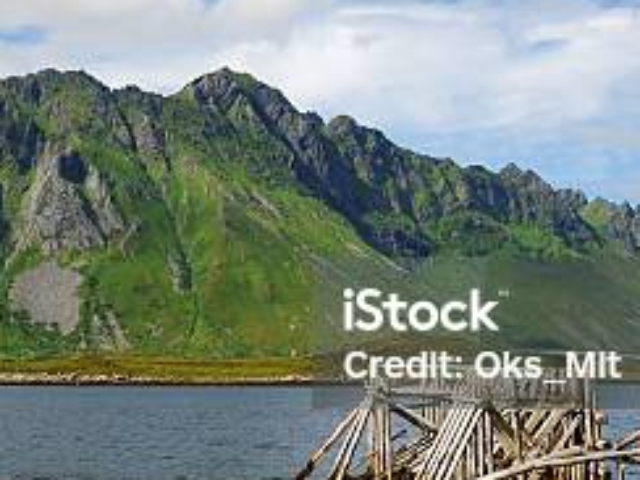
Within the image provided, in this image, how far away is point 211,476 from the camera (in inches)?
2884

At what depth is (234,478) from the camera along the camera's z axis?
71.7 meters

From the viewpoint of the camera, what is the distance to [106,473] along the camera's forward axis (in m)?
75.5

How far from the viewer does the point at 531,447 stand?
174 ft

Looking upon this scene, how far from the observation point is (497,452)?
5538 centimetres

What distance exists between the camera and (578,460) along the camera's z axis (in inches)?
1811

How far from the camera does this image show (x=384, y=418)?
2338 inches

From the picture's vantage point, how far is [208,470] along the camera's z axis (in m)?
76.9
